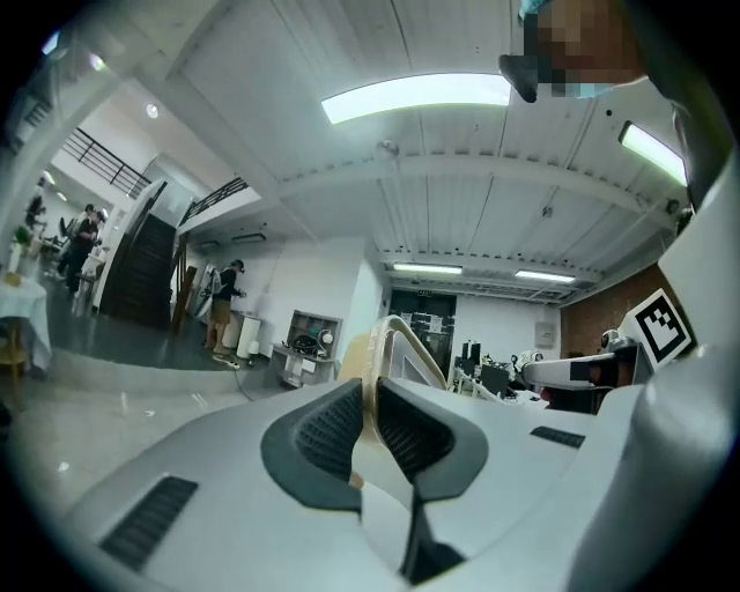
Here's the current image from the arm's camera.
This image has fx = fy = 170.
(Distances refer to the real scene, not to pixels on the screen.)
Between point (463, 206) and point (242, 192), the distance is 154.5 inches.
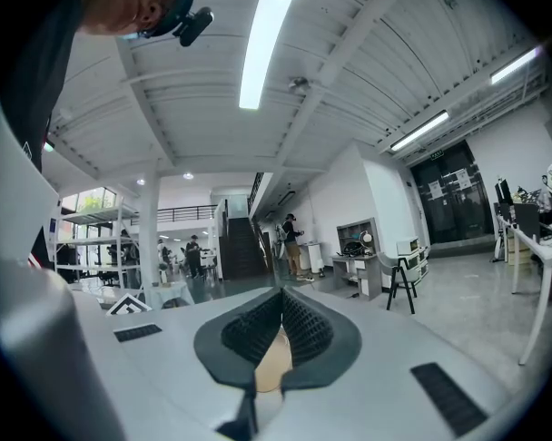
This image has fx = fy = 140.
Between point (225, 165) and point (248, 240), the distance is 140.7 inches.
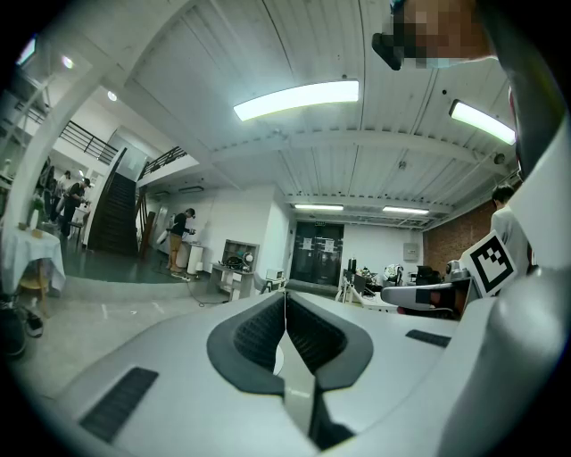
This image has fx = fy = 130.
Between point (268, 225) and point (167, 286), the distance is 100.2 inches.
